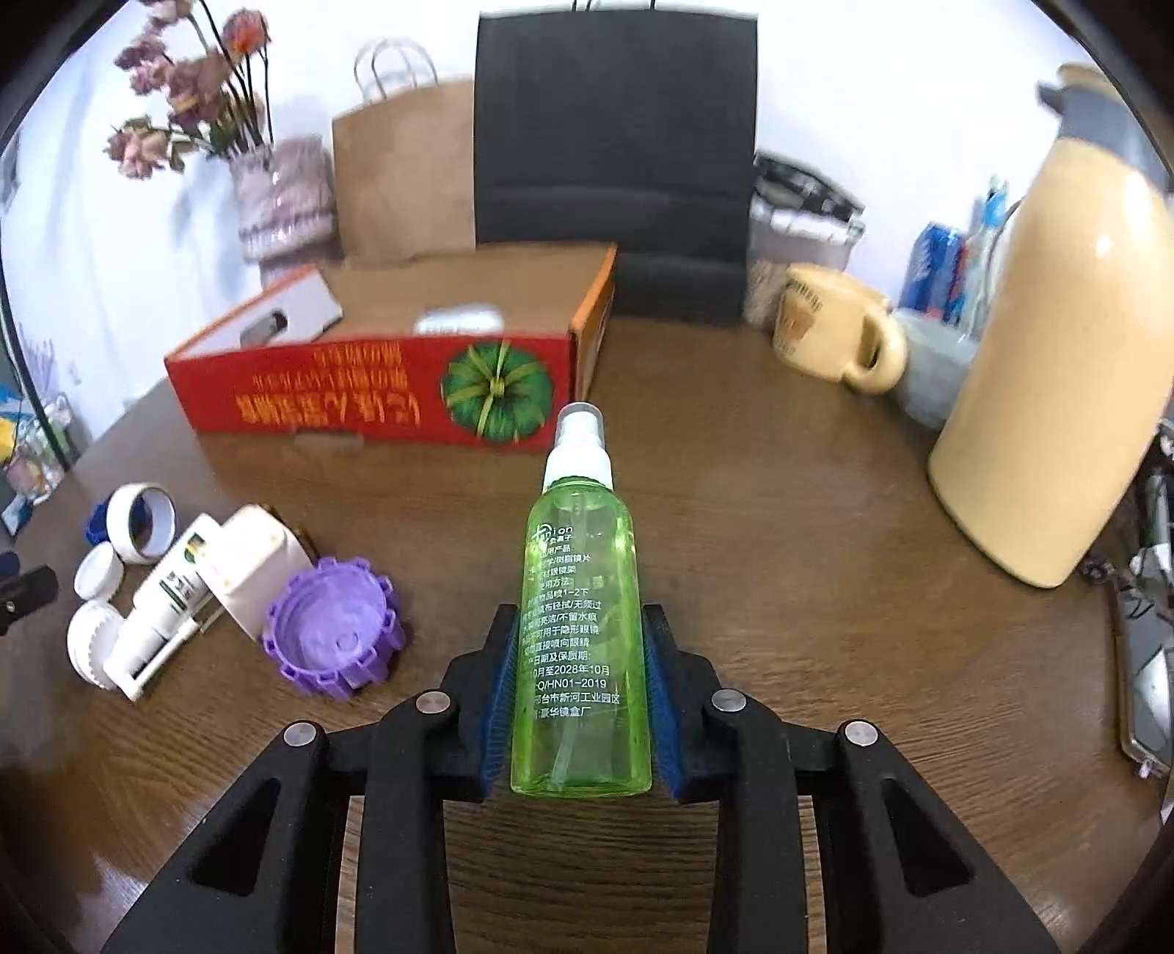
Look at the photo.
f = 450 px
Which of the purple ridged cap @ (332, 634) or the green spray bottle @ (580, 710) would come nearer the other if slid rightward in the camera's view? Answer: The purple ridged cap
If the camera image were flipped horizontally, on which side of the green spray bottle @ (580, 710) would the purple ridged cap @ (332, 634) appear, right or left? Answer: Right
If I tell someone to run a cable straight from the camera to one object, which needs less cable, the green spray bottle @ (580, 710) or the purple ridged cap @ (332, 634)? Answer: The green spray bottle
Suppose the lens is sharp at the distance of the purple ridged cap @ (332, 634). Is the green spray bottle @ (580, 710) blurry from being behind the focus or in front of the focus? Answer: In front of the focus
